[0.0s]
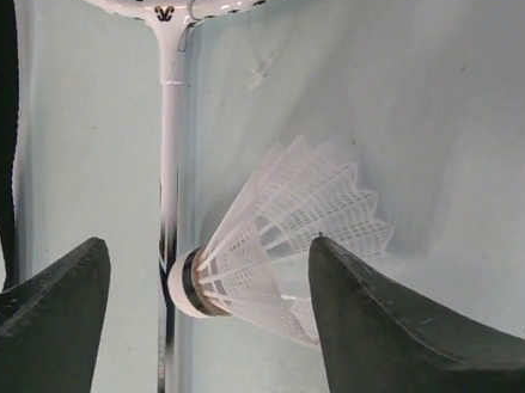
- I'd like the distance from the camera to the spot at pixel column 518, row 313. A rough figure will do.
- 6 inches
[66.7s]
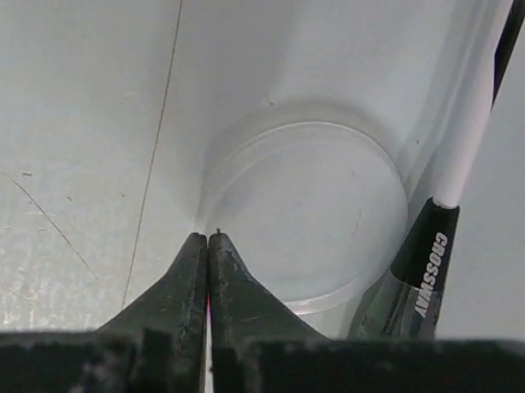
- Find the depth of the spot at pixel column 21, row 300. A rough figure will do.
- 6 inches
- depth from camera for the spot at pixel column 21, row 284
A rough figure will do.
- 6 inches
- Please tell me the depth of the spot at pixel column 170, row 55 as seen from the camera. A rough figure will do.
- 5 inches
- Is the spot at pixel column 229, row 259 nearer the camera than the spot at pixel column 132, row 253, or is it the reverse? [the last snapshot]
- the spot at pixel column 229, row 259
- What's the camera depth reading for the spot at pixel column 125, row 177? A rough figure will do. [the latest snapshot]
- 6 inches
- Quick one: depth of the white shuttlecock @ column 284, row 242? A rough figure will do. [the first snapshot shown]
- 7 inches
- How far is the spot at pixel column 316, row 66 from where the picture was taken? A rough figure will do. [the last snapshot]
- 6 inches
